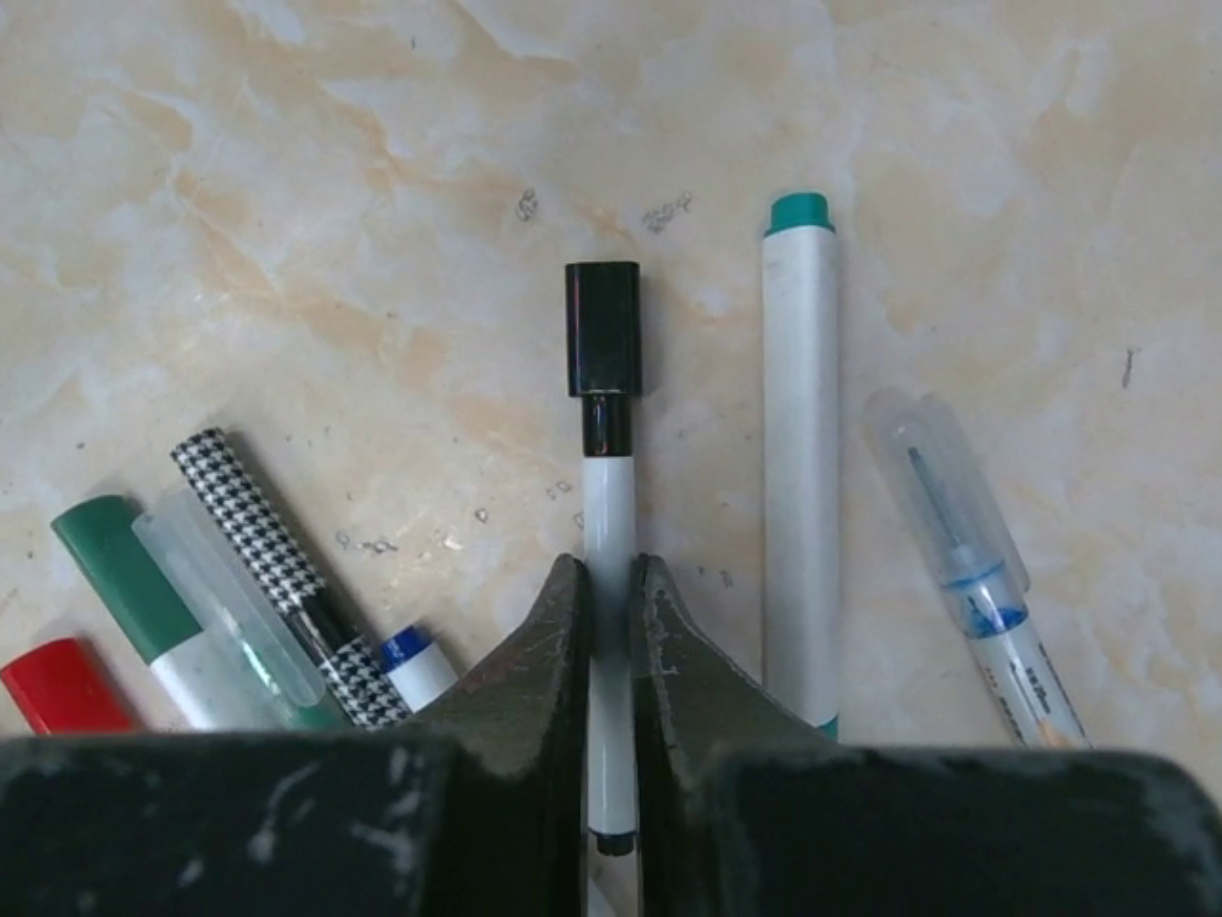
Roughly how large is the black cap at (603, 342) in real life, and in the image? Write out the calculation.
Actual size ≈ 3.3 cm
Endpoints: (601, 262), (607, 455)
Apparent size = √((607 - 601)² + (455 - 262)²) = 193 px
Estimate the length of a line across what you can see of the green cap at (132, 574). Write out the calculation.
Actual size ≈ 3.0 cm
Endpoints: (84, 503), (179, 642)
Apparent size = √((179 - 84)² + (642 - 503)²) = 168 px
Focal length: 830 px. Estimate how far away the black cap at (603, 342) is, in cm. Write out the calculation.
Distance from the camera = focal length × actual size / apparent size = 830 × 3.3 / 193 = 14.2 cm
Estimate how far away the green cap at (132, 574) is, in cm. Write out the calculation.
Distance from the camera = focal length × actual size / apparent size = 830 × 3.0 / 168 = 14.8 cm
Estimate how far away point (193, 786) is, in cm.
3.3
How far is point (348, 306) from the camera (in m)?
0.151
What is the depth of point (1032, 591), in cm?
15.4
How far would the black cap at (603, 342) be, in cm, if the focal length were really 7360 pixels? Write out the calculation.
Distance from the camera = focal length × actual size / apparent size = 7360 × 3.3 / 193 = 125.8 cm
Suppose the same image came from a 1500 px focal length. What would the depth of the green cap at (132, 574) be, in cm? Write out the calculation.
Distance from the camera = focal length × actual size / apparent size = 1500 × 3.0 / 168 = 26.8 cm
